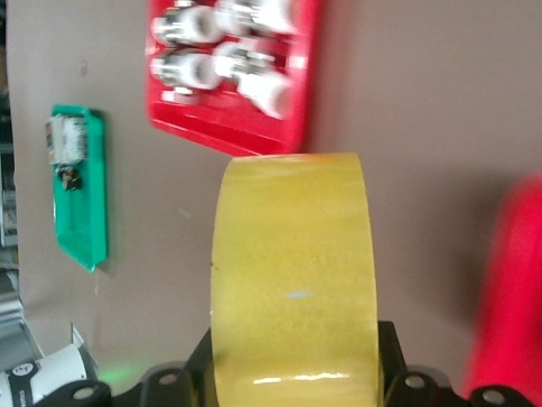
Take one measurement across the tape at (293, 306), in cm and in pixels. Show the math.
Actual span ≈ 4.7 cm
Edge pixels: (212, 300), (374, 293)
Span in pixels = sqrt((374 - 212)^2 + (300 - 293)^2) = 162 px
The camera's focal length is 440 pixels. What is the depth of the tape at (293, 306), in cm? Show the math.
Distance from the camera = focal length * actual span / span in pixels = 440 * 4.7 / 162 = 12.8 cm
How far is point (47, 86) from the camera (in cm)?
108.3
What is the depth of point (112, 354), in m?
0.90
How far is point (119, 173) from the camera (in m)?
0.80
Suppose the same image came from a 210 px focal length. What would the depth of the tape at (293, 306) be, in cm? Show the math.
Distance from the camera = focal length * actual span / span in pixels = 210 * 4.7 / 162 = 6.1 cm
